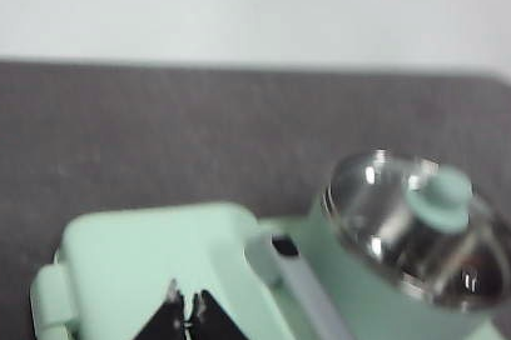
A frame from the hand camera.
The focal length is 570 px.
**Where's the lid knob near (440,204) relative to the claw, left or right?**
right

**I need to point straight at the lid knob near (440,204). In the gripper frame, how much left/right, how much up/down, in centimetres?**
18.0 cm to the right, 9.4 cm down

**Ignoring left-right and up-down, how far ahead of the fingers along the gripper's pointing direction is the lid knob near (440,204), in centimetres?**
27.4 cm

